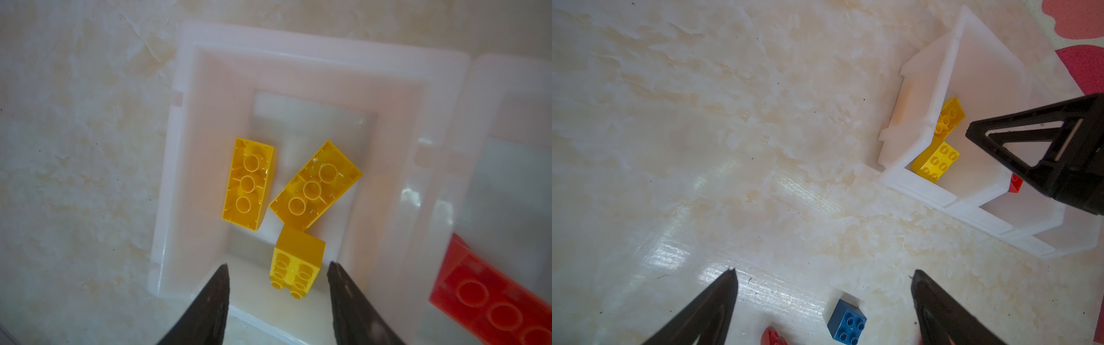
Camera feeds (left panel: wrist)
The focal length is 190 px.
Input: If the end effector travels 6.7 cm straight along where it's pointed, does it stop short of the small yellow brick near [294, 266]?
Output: no
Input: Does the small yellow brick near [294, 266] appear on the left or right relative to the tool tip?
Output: right
